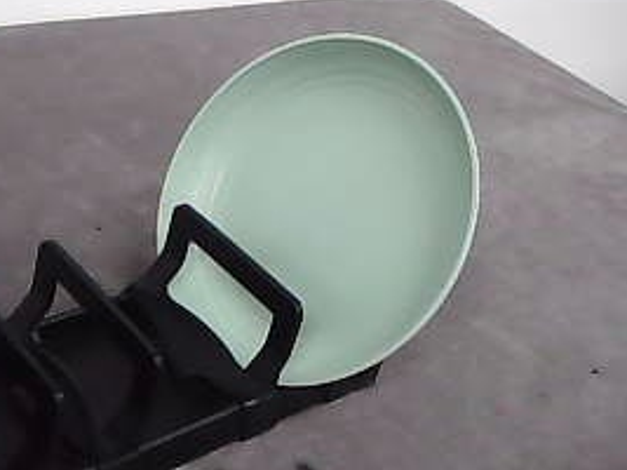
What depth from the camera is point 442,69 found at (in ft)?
3.424

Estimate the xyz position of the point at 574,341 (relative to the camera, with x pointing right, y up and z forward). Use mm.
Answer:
(172, -71, 714)

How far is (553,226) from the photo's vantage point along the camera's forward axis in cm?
83.4

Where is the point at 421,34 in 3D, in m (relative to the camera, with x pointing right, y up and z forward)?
(0.111, 0.206, 1.104)

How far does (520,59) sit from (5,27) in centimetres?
51.7

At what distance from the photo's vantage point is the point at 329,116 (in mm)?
615

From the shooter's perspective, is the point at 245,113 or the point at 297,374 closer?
the point at 297,374

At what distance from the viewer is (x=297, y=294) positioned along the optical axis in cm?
59.9

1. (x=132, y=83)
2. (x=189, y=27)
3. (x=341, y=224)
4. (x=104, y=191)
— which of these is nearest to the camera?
(x=341, y=224)

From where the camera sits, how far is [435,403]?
2.055ft

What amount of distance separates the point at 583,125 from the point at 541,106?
0.043 meters

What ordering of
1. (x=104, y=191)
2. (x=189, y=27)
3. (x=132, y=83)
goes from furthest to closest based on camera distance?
(x=189, y=27) → (x=132, y=83) → (x=104, y=191)

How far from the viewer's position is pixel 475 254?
0.773 m

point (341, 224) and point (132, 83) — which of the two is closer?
point (341, 224)

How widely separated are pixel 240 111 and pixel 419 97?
0.379ft

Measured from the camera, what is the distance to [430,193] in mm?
571

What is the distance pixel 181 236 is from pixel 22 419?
14.0 cm

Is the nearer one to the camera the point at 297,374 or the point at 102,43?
the point at 297,374

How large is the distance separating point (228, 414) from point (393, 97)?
0.194 meters

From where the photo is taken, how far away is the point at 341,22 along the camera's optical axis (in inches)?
42.72

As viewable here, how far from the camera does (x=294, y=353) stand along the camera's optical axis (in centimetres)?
57.3

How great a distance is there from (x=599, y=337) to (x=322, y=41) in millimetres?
285

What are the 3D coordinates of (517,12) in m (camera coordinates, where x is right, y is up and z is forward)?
(0.254, 0.277, 1.349)
